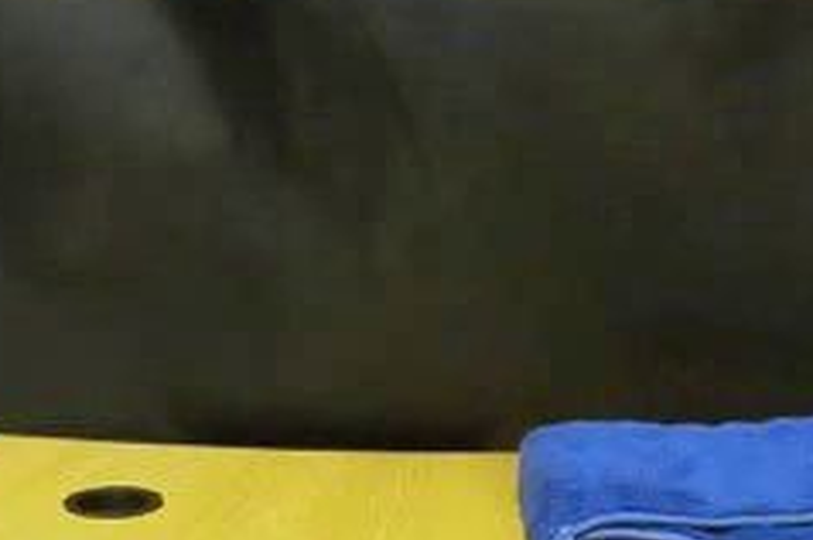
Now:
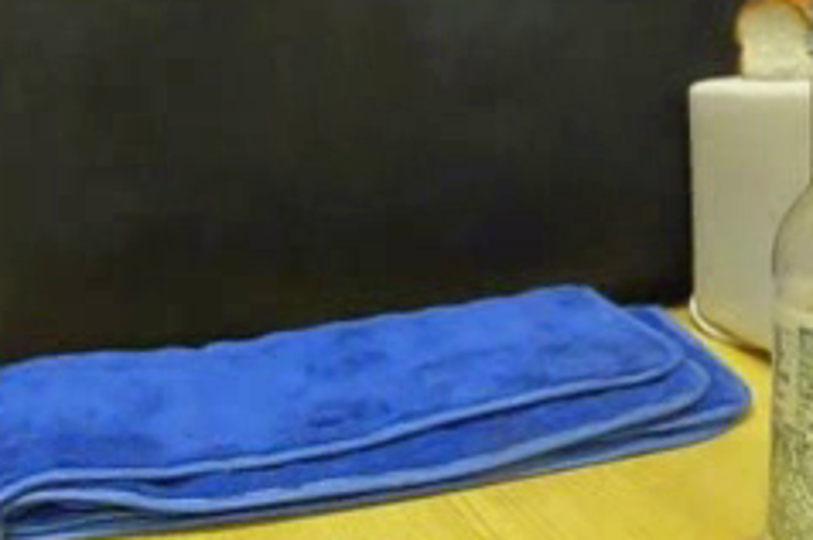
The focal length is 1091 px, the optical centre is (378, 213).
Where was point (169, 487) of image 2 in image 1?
[717, 533]
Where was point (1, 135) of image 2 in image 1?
[559, 220]
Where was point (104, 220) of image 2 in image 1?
[643, 305]
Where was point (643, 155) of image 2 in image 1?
out of view
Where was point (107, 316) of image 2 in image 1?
[632, 392]
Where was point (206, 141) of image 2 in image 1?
[742, 241]
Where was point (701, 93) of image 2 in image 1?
out of view
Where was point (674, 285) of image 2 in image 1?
out of view
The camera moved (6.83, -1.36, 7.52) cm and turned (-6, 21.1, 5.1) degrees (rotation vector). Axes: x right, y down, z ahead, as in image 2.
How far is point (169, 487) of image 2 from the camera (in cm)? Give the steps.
In image 1: (717, 533)
Lens distortion: too large to triangulate
Depth ≈ 40.6 cm
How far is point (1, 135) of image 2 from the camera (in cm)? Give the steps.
In image 1: (559, 220)
Lens distortion: too large to triangulate
Depth ≈ 55.6 cm
